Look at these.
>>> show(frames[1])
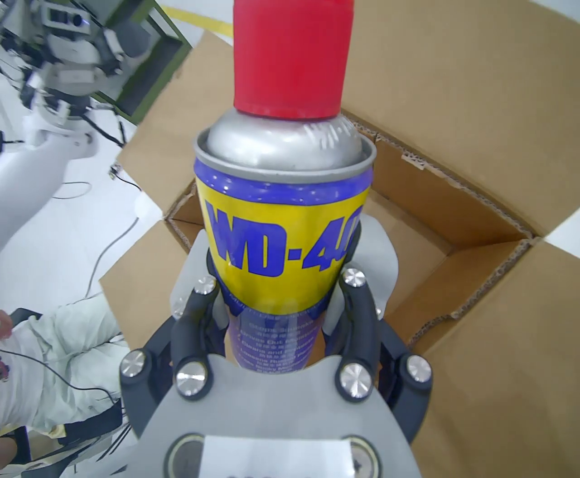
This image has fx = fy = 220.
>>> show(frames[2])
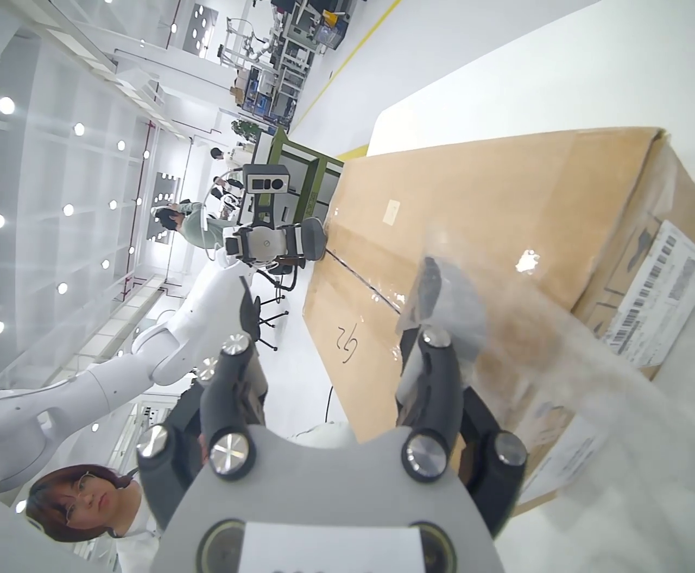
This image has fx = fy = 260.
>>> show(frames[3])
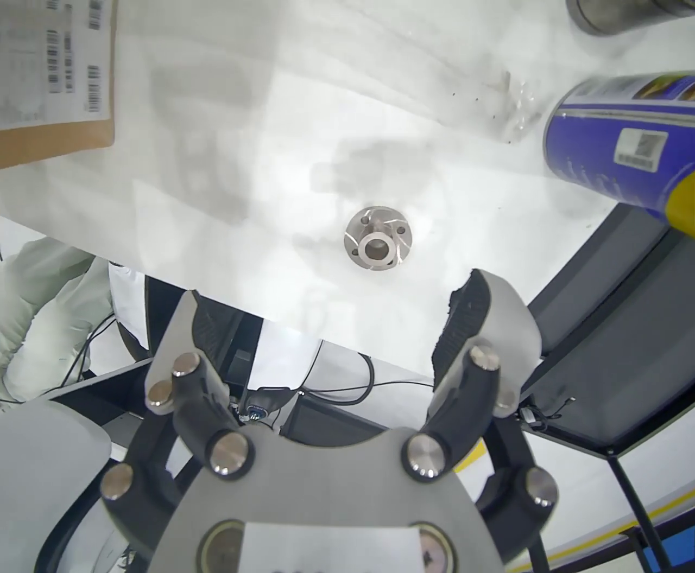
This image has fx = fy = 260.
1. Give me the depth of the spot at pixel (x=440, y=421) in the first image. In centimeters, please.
About 14.5 centimetres
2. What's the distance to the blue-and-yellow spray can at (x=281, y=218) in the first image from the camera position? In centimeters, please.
About 6.3 centimetres
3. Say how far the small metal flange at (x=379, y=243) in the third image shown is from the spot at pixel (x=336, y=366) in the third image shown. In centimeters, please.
About 110.4 centimetres
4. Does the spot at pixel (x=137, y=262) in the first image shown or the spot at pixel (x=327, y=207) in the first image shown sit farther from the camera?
The spot at pixel (x=137, y=262) in the first image shown
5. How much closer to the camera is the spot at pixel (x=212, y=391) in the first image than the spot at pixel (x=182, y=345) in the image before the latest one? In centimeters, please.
43.9 centimetres
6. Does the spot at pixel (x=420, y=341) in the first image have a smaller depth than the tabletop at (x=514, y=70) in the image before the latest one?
Yes
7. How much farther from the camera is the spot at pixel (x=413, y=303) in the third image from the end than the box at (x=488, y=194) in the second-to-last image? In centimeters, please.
13.6 centimetres
